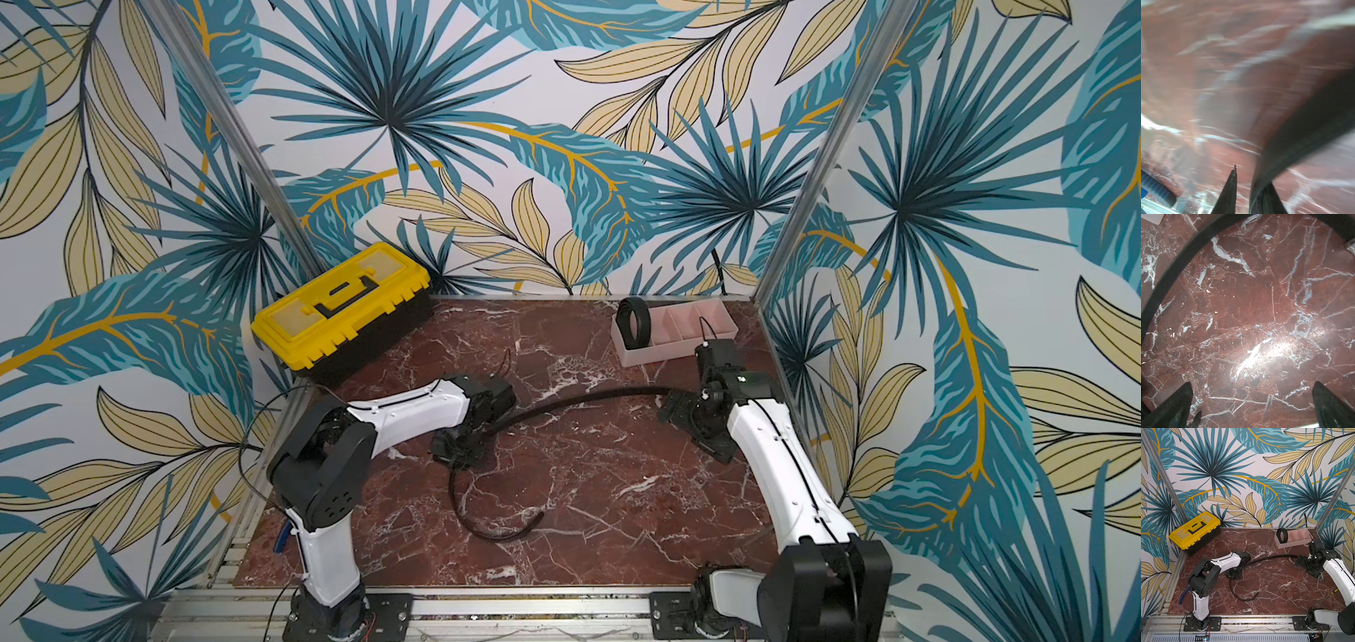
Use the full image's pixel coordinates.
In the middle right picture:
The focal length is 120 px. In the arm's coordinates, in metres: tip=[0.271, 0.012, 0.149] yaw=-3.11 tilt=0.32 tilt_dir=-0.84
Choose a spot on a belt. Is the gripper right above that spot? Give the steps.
Belt: pixel (1145, 317)
Going straight down, the gripper lands at: (1267, 331)
Error right in the picture ≈ -0.279 m
Error up in the picture ≈ 0.013 m
Picture right, in the arm's axes = (cos(yaw), sin(yaw)) = (cos(-3.11), sin(-3.11)) = (-1.000, -0.032)
Picture up, in the arm's axes = (-sin(yaw), cos(yaw)) = (0.032, -1.000)
Move = error right × picture right + error up × picture up = -0.279 × (-1.000, -0.032) + 0.013 × (0.032, -1.000) = (0.279, -0.004) m
New position = tip + move = (0.271, 0.012) + (0.279, -0.004) = (0.550, 0.008) m
Length of the move = √(0.279² + (-0.004)²) = 0.279 m
Lined up (within 0.02 m)? 0.279 ≥ 0.02, so no
